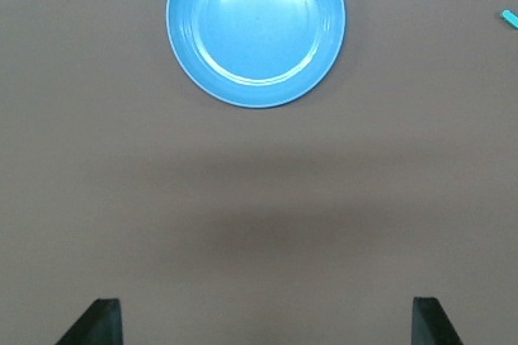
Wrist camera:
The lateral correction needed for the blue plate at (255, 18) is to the left.
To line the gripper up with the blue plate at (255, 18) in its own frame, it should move 41 mm left and 146 mm up.
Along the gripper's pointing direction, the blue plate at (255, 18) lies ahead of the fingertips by 415 mm.
